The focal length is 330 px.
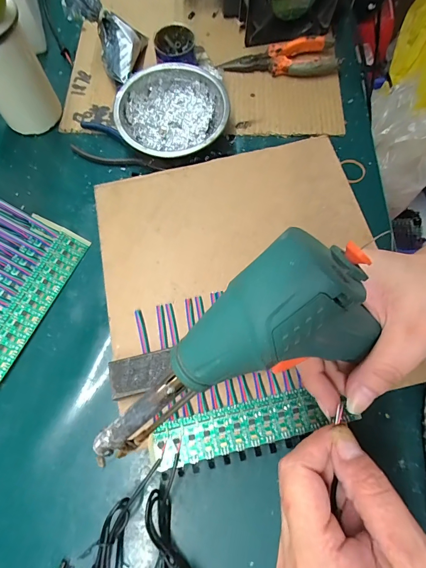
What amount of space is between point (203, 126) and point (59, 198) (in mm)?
190

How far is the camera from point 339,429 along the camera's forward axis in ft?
0.587

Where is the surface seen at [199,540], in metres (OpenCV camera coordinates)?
(-0.010, 0.204, 0.263)

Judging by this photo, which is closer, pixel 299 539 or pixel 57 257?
pixel 299 539

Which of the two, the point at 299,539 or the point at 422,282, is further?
the point at 422,282

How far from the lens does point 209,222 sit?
0.327 metres

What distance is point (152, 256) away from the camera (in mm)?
313

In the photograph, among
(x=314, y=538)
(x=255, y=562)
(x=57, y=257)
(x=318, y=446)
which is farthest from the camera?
(x=57, y=257)

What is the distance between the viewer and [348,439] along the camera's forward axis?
0.175 meters

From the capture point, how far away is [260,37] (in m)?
0.448

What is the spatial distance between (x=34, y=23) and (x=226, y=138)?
11.24 inches

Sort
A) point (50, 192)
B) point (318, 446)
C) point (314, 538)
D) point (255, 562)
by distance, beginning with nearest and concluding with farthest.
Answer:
point (314, 538) → point (318, 446) → point (255, 562) → point (50, 192)

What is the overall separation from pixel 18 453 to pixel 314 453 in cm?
25.6

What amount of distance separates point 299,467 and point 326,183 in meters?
0.278

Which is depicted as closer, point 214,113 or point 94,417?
point 94,417

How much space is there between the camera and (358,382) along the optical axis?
183 mm

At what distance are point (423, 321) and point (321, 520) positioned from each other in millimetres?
109

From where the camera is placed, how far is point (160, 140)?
0.395 meters

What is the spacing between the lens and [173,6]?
0.464 metres

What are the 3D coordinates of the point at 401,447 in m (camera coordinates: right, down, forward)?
(0.163, 0.141, 0.285)

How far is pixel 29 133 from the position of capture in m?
0.407

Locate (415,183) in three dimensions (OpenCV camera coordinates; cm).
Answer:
(35.4, -17.5, 57.7)

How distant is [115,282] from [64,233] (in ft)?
0.319
